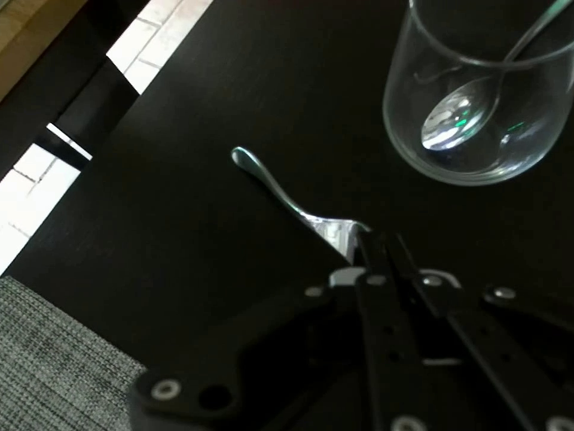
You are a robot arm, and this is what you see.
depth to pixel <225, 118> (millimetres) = 304
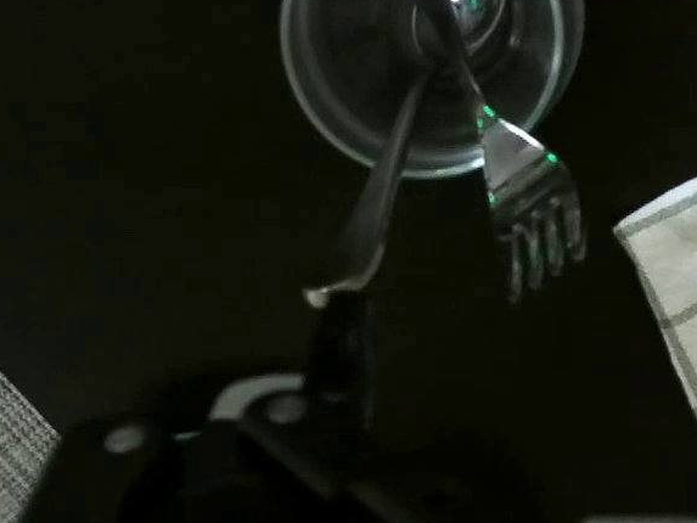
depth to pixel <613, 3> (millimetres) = 305
